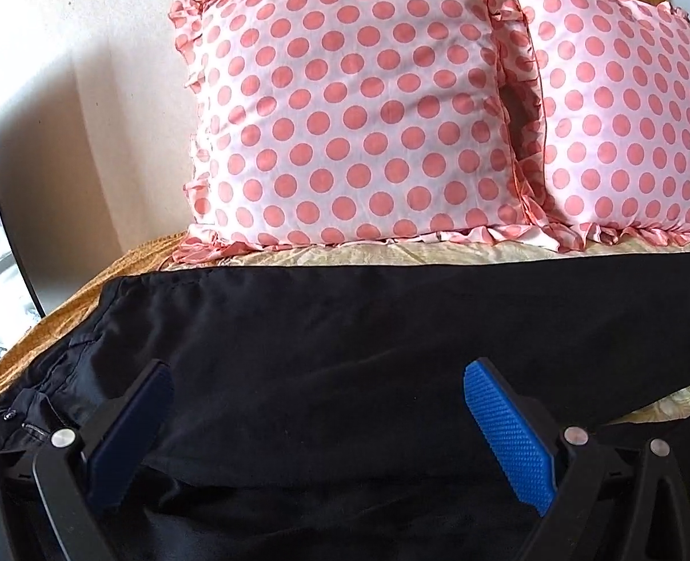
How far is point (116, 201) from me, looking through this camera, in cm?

61

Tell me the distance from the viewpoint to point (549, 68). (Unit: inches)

14

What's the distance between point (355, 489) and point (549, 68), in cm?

52

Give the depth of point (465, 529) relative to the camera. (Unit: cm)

13

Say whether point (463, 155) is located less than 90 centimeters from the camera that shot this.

yes

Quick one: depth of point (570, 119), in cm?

36

